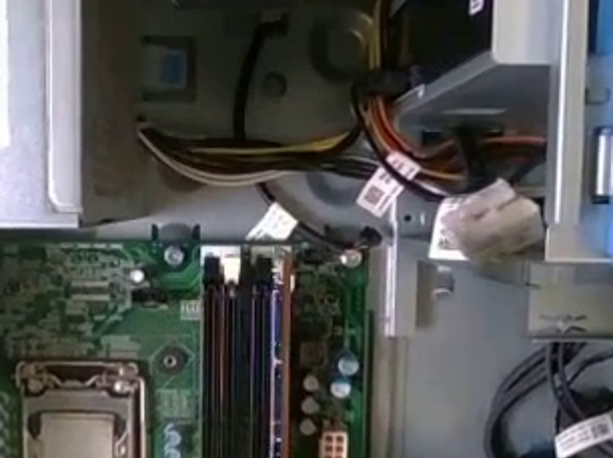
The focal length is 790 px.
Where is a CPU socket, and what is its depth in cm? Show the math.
Pixel: (81, 407)
Endpoints: (23, 441), (139, 441)
Size in the image = 139 - 23 = 116 px
Actual size: about 4.8 cm
Depth = focal length * actual size / size in the image = 790 * 4.8 / 116 = 32.7 cm
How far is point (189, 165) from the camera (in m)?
0.312
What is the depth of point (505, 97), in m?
0.225
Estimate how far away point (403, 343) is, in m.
0.341
